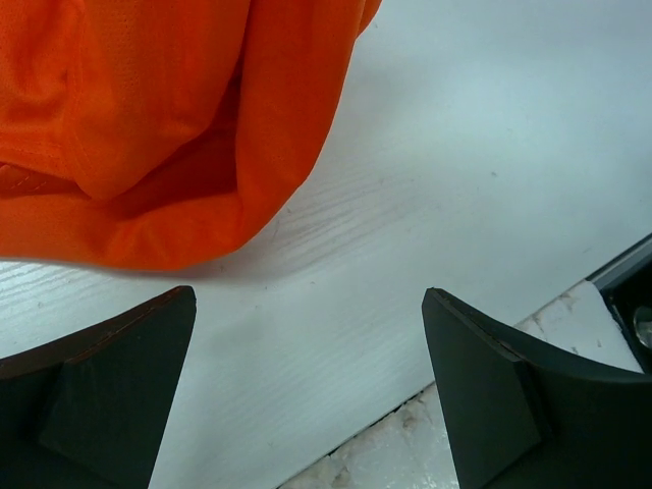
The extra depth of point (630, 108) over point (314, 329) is 13.1 cm.
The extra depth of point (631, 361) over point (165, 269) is 8.9 cm.
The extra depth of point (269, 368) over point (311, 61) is 7.5 cm.
